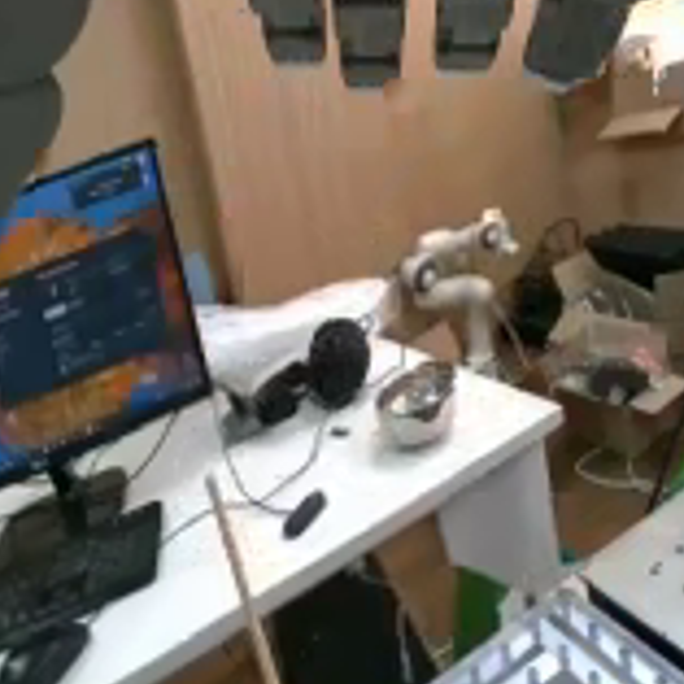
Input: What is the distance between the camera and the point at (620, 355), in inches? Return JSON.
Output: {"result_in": 84.3}
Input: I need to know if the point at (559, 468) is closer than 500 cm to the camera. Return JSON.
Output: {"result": true}
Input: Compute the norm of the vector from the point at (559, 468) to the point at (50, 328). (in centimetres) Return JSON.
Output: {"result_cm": 173.3}
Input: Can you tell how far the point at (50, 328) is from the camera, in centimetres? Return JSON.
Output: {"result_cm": 88.5}
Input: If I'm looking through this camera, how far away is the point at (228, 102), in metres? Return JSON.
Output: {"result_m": 2.419}
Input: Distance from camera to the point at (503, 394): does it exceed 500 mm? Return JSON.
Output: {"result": true}
